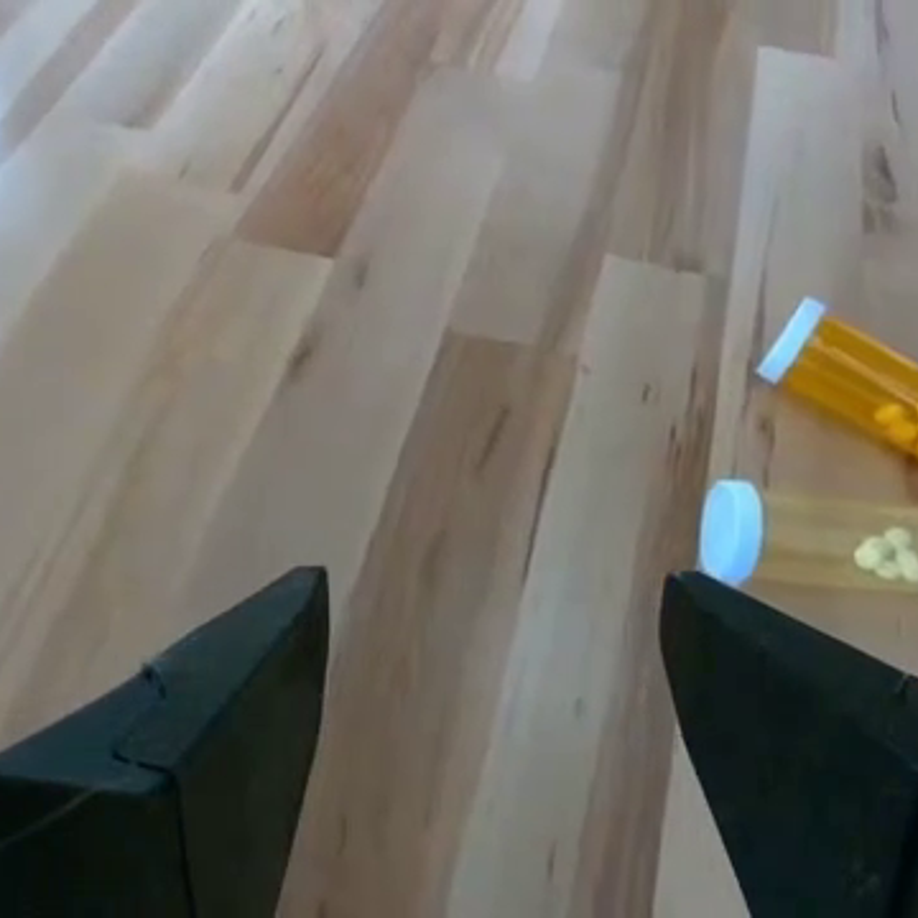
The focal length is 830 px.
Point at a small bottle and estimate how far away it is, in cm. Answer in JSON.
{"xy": [830, 365], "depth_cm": 24.1}
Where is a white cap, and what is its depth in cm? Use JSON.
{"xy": [733, 508], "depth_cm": 21.0}
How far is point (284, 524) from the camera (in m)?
0.228
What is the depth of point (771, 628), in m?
0.085
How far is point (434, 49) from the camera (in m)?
0.346
